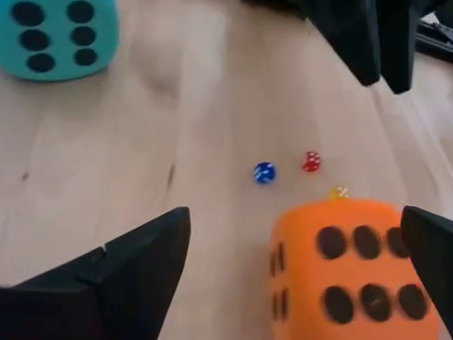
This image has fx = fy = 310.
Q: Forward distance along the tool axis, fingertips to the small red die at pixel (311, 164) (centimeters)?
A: roughly 16.9 centimeters
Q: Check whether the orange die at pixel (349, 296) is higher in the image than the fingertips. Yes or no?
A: no
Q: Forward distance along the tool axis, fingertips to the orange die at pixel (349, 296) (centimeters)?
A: roughly 2.0 centimeters
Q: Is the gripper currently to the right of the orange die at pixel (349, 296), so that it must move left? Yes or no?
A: no
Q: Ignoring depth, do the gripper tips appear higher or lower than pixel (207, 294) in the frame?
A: higher
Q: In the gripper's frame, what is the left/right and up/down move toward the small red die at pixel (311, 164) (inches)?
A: right by 1.0 inches; down by 1.6 inches
